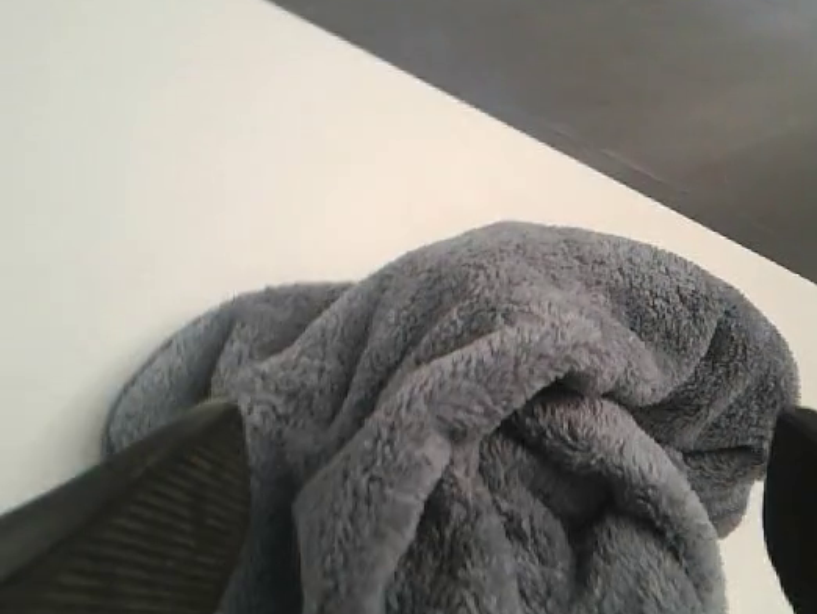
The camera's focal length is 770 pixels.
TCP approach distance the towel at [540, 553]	7 centimetres.
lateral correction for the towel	Right.
